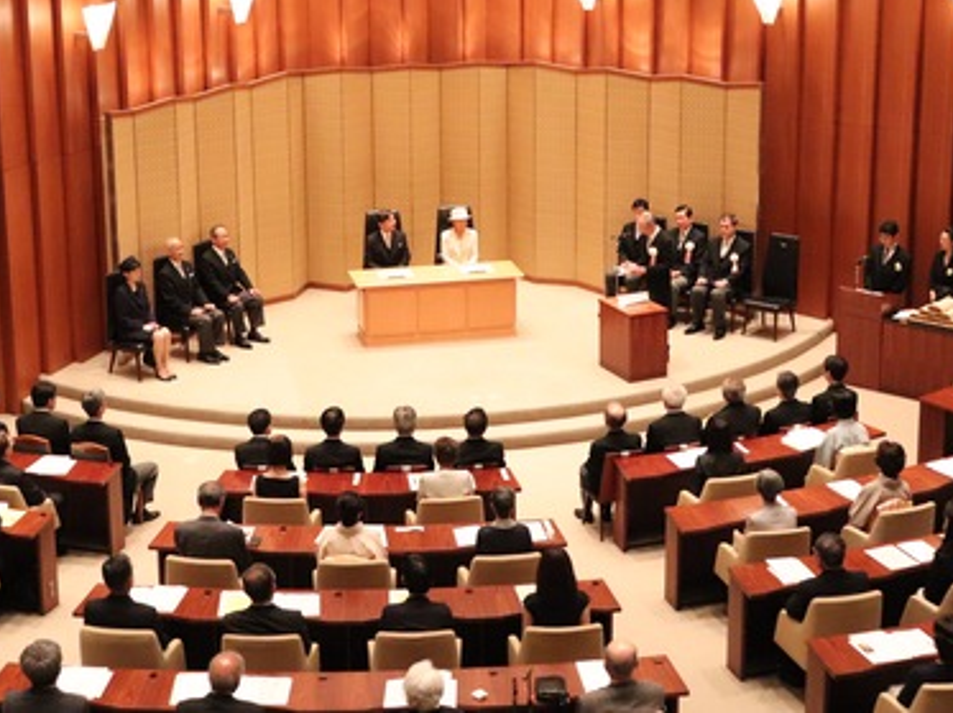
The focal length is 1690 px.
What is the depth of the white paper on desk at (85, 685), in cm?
883.6
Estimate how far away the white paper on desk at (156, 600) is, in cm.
985.2
